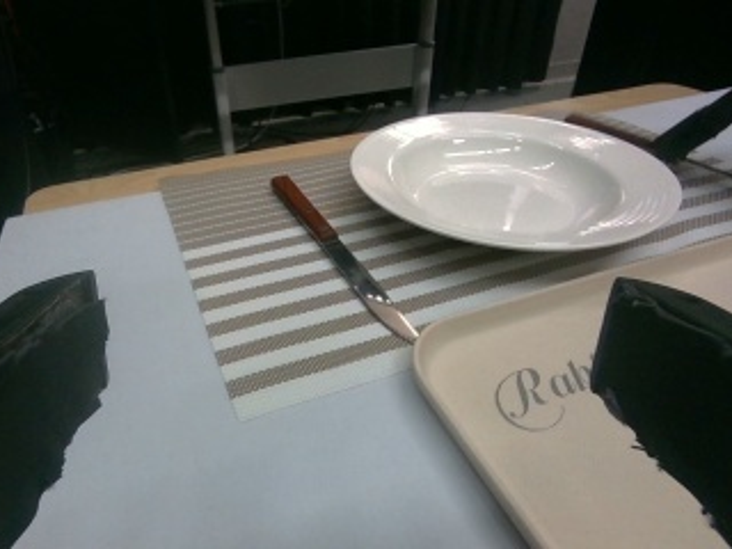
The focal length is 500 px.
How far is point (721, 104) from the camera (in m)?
0.334
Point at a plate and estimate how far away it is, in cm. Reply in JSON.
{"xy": [515, 181], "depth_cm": 38.4}
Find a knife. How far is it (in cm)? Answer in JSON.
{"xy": [364, 284], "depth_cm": 29.6}
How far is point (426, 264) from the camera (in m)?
0.314
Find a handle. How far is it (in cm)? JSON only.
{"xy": [287, 188], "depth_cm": 38.3}
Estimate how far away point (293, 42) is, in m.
1.931
